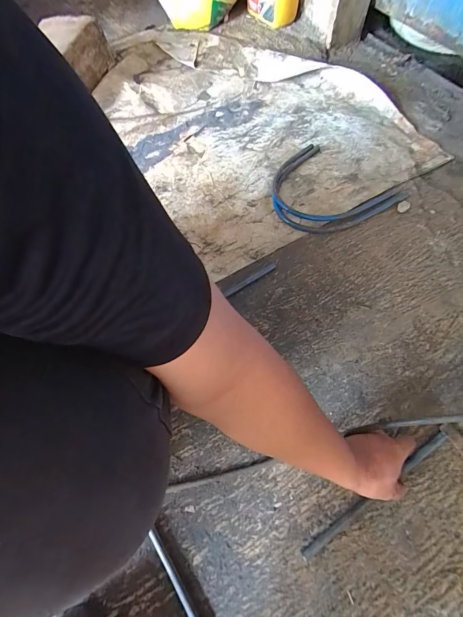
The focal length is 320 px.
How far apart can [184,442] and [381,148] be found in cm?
77.8

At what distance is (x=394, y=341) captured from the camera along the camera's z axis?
55.2cm

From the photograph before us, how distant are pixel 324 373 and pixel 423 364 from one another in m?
0.164

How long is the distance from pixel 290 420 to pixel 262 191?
56.8 cm

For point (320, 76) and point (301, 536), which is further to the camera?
point (320, 76)

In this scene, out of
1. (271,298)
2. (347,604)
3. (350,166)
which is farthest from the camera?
(350,166)

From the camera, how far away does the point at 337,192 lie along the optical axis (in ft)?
2.297

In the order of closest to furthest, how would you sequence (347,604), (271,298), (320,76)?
1. (347,604)
2. (271,298)
3. (320,76)

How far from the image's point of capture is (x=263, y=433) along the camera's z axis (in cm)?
28.5

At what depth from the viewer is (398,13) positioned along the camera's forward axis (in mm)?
835

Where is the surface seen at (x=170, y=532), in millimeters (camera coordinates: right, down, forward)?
(-86, 314, 446)

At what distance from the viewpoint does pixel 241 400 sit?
10.06 inches

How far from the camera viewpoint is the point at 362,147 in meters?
0.756

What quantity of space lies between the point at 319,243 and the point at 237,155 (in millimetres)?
319

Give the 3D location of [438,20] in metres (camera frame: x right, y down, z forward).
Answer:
(0.537, -0.747, 0.825)

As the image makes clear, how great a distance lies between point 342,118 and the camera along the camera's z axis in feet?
2.659

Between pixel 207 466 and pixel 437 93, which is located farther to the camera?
pixel 437 93

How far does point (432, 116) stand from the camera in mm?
825

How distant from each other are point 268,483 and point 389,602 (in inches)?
7.65

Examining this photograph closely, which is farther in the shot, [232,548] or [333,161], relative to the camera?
[333,161]

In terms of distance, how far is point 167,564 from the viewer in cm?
42.4

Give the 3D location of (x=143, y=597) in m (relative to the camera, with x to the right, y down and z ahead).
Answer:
(-0.115, 0.376, 0.414)

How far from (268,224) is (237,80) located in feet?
1.652
